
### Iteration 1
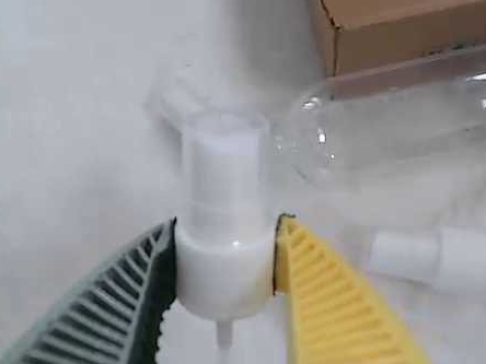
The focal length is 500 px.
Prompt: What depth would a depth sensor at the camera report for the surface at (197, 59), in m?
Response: 0.223

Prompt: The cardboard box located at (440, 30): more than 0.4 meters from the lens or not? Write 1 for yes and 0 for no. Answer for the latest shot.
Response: 0


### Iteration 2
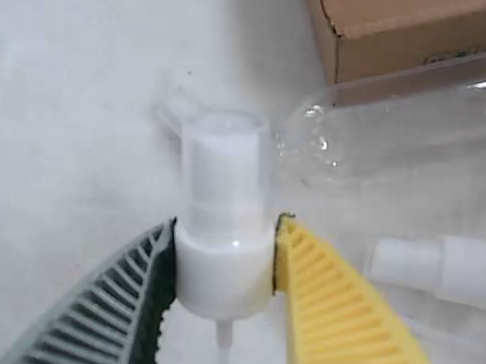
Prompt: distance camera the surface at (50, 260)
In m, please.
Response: 0.205

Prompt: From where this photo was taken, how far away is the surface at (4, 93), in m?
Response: 0.230


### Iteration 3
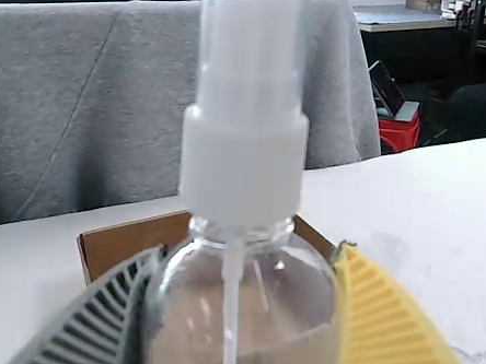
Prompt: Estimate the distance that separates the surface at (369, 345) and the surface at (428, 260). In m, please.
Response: 0.341


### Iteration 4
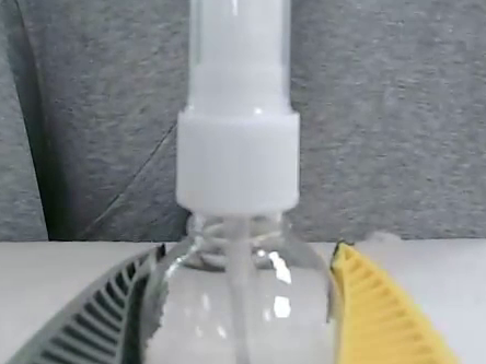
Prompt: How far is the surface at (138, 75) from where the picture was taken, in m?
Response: 0.244

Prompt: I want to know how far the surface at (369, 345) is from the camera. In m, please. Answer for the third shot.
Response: 0.092

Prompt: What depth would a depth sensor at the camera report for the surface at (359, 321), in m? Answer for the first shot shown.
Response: 0.094

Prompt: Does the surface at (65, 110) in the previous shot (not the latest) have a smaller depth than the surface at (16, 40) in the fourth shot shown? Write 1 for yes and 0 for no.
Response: 0

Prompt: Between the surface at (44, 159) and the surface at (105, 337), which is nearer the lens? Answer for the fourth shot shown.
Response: surface at (105, 337)

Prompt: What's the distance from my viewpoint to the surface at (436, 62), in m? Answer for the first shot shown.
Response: 0.201

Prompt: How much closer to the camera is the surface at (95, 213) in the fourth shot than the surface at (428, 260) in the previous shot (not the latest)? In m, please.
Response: 0.125

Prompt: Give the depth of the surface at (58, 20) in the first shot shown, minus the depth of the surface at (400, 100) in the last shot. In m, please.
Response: -0.040

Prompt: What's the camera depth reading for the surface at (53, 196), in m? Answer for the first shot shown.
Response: 0.212

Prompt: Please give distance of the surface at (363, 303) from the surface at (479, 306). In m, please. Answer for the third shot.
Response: 0.303

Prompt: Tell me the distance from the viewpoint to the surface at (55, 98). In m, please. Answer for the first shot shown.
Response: 0.225

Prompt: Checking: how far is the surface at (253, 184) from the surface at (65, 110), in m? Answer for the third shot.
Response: 0.385

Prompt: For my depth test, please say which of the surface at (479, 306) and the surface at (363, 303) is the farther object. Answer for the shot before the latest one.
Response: surface at (479, 306)

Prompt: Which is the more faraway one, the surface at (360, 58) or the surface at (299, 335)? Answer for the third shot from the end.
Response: surface at (360, 58)

